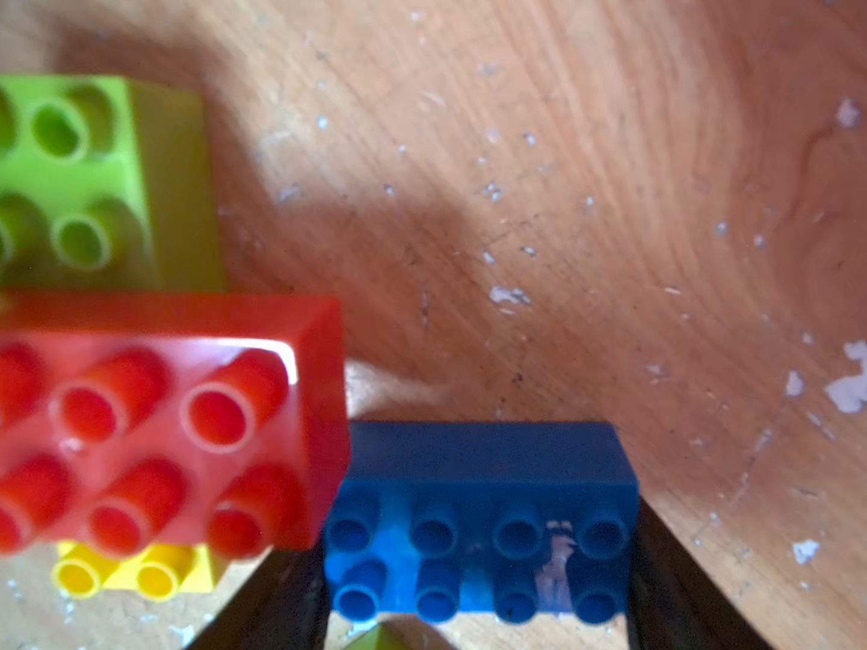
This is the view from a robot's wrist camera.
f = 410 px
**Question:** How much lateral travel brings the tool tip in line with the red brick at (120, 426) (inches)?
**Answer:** left: 2

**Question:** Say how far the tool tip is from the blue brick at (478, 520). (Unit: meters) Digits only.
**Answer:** 0.02

